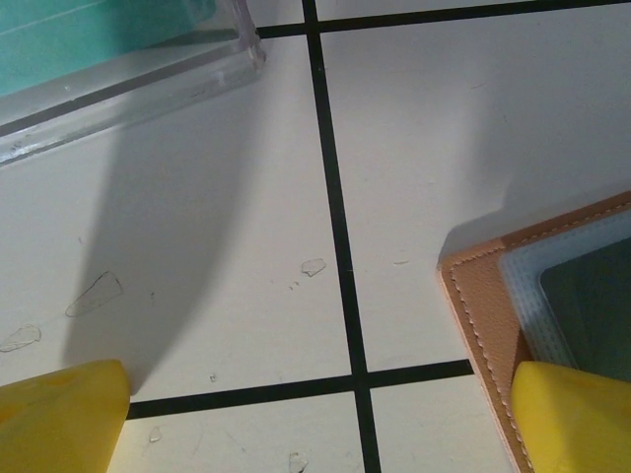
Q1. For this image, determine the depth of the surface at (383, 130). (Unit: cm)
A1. 10.9 centimetres from the camera.

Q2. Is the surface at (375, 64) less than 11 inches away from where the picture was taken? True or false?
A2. true

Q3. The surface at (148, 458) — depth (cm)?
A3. That's 9.4 centimetres.

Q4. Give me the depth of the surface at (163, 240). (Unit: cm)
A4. It's 10.3 centimetres away.

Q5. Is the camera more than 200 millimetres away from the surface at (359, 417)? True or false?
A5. false

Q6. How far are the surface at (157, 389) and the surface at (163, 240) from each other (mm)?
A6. Approximately 38 millimetres.

